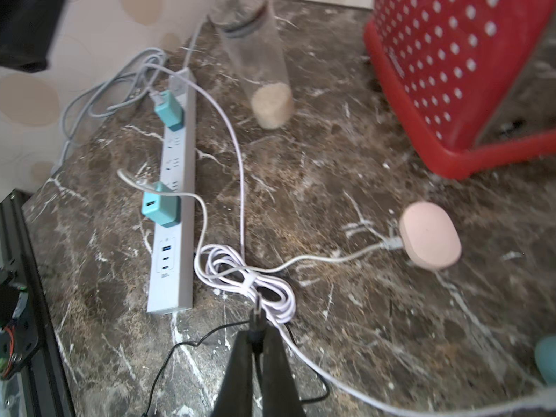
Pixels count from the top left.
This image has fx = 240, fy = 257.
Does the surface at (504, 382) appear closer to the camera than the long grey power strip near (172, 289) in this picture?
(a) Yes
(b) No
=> a
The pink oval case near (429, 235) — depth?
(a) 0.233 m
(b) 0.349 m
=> a
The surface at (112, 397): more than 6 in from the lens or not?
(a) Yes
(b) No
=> a
